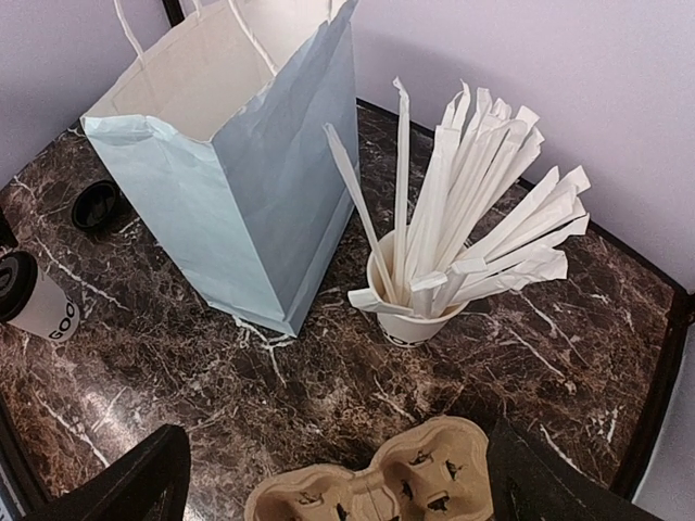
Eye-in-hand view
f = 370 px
Question: If I'm looking through this camera, how far away is the surface at [658, 237] in mm?
Answer: About 384 millimeters

Question: the camera and the takeout coffee @ [32, 299] less than 200 millimeters apart?
Answer: No

Question: From this vantage point, how far off is the bag @ [250, 185] in mm?
Answer: About 194 millimeters

Question: Next: the surface at [176, 271] or the surface at [560, 376], which is closer to the camera?
Answer: The surface at [560, 376]

Question: How far from the surface at [176, 271] is the surface at [101, 358] in mm?
Answer: About 145 millimeters

Question: Could you estimate how far the surface at [101, 358] is from the camera in mm?
Answer: About 376 millimeters

